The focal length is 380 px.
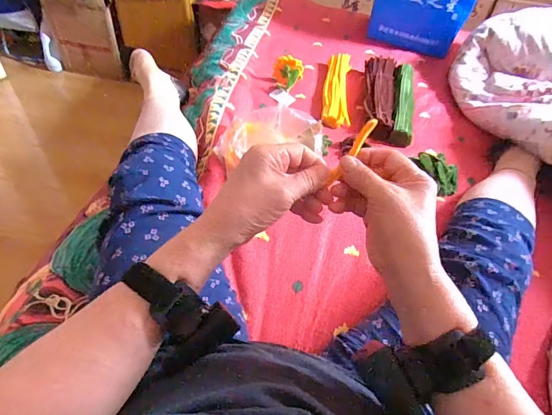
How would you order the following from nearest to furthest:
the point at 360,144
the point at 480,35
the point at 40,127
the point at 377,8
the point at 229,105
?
1. the point at 360,144
2. the point at 229,105
3. the point at 480,35
4. the point at 377,8
5. the point at 40,127

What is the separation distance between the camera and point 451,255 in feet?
1.791

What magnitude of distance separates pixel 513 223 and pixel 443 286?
403mm

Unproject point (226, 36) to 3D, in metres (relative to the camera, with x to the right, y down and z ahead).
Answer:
(-0.140, -0.484, 1.070)

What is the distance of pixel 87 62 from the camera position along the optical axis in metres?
1.828

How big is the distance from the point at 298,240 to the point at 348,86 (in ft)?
1.594

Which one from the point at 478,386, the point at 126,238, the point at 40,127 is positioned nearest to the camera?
the point at 478,386

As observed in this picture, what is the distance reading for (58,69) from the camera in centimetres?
187.0

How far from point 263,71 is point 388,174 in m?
0.742

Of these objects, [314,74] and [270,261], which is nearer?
[270,261]

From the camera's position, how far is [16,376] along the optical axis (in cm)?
25.8

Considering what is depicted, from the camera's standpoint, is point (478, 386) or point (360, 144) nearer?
point (478, 386)

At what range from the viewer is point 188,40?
5.270 ft

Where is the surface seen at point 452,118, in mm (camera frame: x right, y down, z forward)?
(433, -219, 928)

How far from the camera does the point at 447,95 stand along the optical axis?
3.257 feet

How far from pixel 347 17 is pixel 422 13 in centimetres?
27.1

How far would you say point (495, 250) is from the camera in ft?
1.777

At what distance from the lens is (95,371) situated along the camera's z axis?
0.877ft

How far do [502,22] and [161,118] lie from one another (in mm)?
893

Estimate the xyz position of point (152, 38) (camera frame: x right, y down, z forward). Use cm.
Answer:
(-53.0, -72.3, 161.7)

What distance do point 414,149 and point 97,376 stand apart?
2.554ft

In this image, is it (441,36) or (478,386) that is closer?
(478,386)

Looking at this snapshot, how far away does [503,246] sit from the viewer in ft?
1.788
